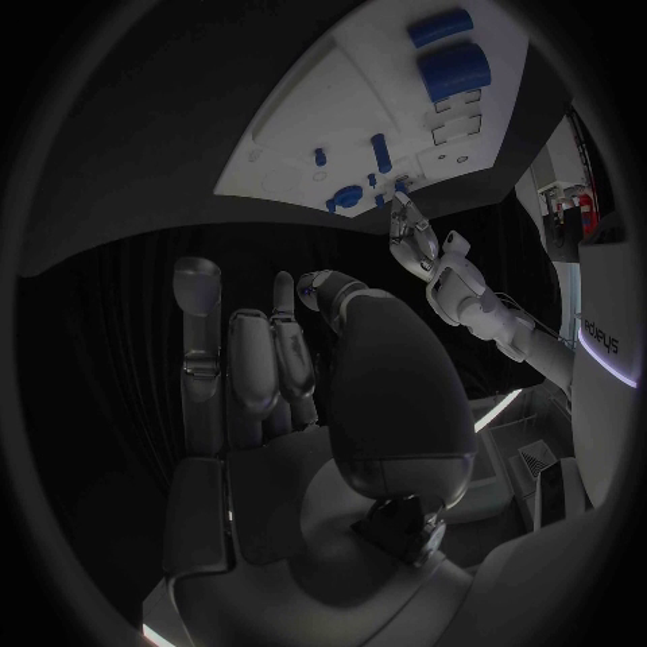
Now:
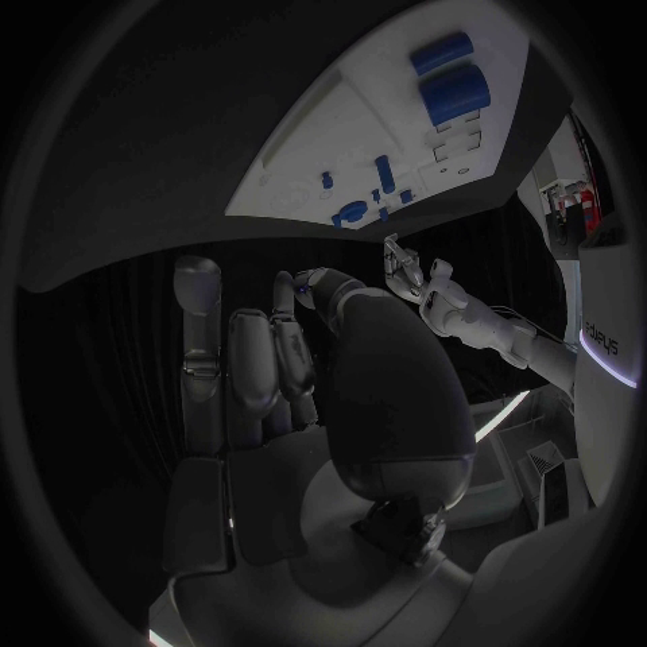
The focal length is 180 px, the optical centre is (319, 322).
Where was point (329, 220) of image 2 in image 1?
[323, 205]
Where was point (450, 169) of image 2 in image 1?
[449, 156]
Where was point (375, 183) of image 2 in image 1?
[371, 166]
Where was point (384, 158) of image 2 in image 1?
[381, 137]
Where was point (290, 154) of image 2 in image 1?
[281, 126]
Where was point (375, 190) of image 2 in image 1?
[371, 175]
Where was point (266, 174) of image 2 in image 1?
[256, 149]
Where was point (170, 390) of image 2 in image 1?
[161, 380]
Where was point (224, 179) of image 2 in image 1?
[213, 155]
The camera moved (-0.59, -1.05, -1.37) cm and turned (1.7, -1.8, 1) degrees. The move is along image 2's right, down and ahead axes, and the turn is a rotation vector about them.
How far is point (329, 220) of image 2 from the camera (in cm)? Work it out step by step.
Match in image 1: (323, 205)
Lens distortion: too large to triangulate
Estimated depth ~ 38.8 cm
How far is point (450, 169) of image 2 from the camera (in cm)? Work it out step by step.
Match in image 1: (449, 156)
Lens distortion: too large to triangulate
Estimated depth ~ 22.2 cm
